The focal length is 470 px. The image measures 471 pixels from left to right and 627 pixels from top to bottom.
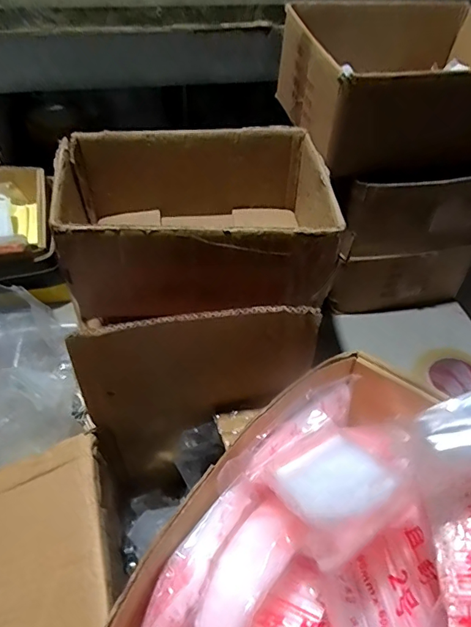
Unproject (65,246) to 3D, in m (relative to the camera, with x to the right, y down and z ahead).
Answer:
(-0.185, -0.069, 0.523)

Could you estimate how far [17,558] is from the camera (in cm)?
36.6

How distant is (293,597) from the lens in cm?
27.9

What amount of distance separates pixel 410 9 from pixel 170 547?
82.4cm

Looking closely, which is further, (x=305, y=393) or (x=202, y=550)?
(x=305, y=393)

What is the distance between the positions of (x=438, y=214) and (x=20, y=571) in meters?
0.671

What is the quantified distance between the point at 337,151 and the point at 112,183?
0.309 metres

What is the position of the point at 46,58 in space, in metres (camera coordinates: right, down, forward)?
(-0.270, -0.357, 0.726)

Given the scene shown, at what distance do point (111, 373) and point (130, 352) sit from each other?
1.06 inches

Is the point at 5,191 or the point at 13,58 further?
the point at 5,191

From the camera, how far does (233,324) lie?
39.2 cm

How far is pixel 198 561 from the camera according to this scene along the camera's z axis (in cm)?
27.5

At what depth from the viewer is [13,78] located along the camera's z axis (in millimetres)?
734

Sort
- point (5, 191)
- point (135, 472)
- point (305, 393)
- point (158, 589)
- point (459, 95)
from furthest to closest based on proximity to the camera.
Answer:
point (5, 191), point (459, 95), point (135, 472), point (305, 393), point (158, 589)

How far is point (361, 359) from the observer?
14.59 inches

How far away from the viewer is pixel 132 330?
367mm

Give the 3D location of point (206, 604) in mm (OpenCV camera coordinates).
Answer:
(-19, 192, 283)

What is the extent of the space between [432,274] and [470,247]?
0.214ft

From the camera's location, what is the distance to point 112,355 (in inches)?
14.68

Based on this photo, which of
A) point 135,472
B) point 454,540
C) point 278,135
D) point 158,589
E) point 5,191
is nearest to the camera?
point 454,540

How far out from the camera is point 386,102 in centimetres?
58.4

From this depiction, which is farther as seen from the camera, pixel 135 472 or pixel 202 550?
pixel 135 472

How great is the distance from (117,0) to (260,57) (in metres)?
0.220
